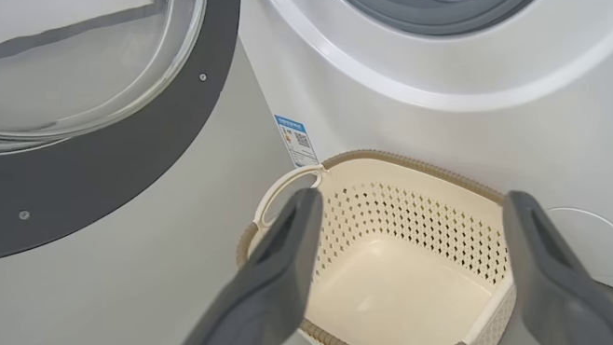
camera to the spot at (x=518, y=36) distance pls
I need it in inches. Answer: 14.1 in
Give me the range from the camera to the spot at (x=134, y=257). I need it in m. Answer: 0.751 m
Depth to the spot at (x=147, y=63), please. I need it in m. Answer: 0.463 m
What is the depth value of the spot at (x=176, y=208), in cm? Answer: 81.4 cm
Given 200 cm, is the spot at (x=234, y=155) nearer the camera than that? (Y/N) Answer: Y
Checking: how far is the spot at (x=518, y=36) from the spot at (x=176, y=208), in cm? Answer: 62.3 cm
